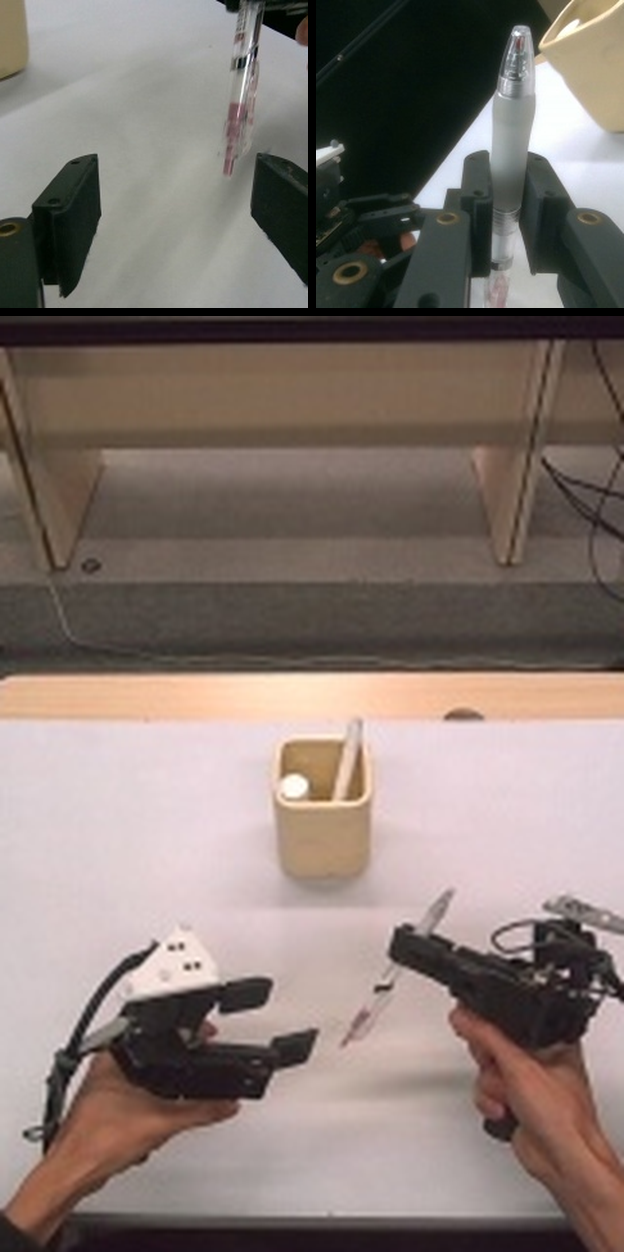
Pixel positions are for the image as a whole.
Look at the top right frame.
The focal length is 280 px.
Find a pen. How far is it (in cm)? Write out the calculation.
Pixel: (514, 122)
Endpoints: (490, 165), (525, 168)
Span in pixels = √((525 - 490)² + (168 - 165)²) = 35 px
Real span ≈ 1.0 cm
Distance = focal length × real span / span in pixels = 280 × 1.0 / 35 = 8.0 cm
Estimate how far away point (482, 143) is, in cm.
48.6
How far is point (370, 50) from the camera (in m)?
1.21
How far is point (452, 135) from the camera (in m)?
1.39
